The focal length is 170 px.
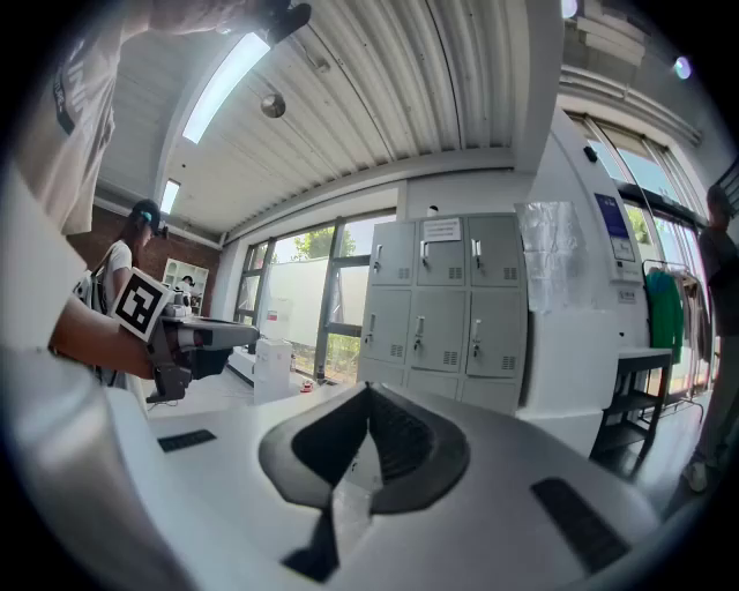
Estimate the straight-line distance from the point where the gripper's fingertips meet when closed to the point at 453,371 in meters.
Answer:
0.877

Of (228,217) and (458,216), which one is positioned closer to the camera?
(458,216)

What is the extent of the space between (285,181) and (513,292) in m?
2.758

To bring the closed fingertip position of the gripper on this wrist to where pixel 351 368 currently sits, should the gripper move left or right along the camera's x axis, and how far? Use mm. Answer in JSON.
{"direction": "left", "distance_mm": 243}

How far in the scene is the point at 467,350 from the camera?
0.797 metres

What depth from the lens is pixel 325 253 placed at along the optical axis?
2.395m

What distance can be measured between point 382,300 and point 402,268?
22.8 centimetres

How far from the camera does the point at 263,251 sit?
10.324 ft

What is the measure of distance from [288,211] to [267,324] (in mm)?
1768

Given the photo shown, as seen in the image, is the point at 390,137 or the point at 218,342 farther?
the point at 390,137

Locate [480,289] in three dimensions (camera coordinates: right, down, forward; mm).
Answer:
(561, -36, 822)

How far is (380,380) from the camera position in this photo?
0.957 m

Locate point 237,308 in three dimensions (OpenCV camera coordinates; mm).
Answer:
(-2903, 271, 3175)

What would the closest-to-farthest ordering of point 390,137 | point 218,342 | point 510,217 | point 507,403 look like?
point 218,342
point 507,403
point 510,217
point 390,137

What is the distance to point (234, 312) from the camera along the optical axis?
316.6cm

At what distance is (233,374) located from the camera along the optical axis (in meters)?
2.323

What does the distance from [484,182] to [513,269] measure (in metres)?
1.154

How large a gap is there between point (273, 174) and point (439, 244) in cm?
231.9

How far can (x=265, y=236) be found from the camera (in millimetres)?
2976

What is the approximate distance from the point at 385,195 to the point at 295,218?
1.443 metres

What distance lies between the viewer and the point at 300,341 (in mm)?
2299

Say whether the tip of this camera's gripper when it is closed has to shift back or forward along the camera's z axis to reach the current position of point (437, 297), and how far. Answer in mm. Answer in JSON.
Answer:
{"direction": "forward", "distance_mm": 807}

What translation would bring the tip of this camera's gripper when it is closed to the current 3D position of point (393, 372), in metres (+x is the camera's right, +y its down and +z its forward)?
(0.121, 0.378, 0.829)

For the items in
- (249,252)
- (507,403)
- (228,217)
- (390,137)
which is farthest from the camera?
(249,252)

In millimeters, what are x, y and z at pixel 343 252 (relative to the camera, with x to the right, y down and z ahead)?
(-390, -583, 2250)

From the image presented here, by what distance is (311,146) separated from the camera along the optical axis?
1.455 meters
